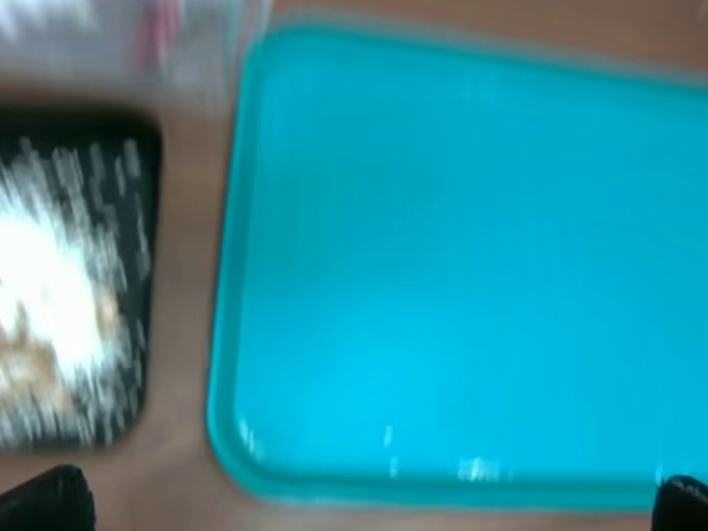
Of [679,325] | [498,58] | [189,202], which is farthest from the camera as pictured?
[498,58]

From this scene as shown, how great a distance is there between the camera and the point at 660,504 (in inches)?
3.60

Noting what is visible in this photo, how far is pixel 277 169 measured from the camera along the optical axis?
37.9 cm

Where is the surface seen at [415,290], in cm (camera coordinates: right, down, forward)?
(3.9, 1.6, 36.8)

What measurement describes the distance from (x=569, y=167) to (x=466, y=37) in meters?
0.127

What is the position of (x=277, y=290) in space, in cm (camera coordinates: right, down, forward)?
(-4.5, 1.5, 35.2)

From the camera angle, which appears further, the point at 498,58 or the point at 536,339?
the point at 498,58

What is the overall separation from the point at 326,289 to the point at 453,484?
5.34 inches

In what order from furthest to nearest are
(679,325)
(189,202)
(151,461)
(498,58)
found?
(498,58)
(679,325)
(189,202)
(151,461)

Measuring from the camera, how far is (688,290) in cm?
40.3

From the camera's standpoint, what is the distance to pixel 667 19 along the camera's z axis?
0.497 m

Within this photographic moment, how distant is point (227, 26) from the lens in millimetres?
402

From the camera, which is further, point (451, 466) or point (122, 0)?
point (122, 0)

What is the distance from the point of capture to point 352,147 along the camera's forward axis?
1.295 feet

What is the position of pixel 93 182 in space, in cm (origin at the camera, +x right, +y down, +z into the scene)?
(-15.4, -4.9, 35.5)

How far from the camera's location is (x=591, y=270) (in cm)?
39.4

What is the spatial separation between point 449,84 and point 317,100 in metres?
0.098

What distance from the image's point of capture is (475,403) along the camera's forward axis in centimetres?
34.9

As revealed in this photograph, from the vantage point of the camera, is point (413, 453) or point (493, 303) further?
point (493, 303)

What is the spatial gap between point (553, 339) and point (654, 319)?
0.079 meters

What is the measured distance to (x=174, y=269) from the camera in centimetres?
34.8

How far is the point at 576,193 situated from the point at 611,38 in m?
0.155

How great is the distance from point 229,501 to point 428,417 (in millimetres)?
120
